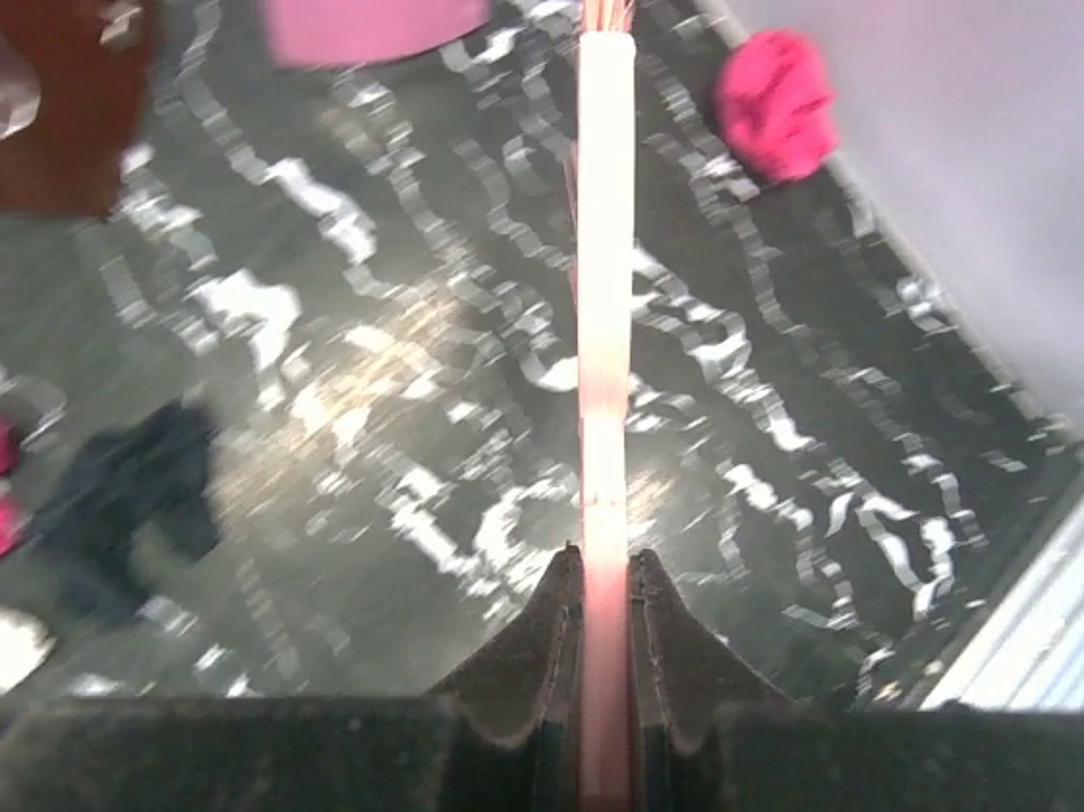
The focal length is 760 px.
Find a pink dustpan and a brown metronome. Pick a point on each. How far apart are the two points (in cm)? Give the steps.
Pink dustpan: at (313, 33), depth ≈ 31.6 cm
Brown metronome: at (72, 57), depth ≈ 29.5 cm
Offset in the image plane ≈ 8.9 cm
Depth offset = 31.6 - 29.5 = 2.1 cm
Straight-line distance = sqrt(offset in the image plane^2 + depth offset^2) = sqrt(8.9^2 + 2.1^2) = 9.1 cm
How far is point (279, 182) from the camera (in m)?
0.321
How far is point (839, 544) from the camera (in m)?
0.403
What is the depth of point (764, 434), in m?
0.388
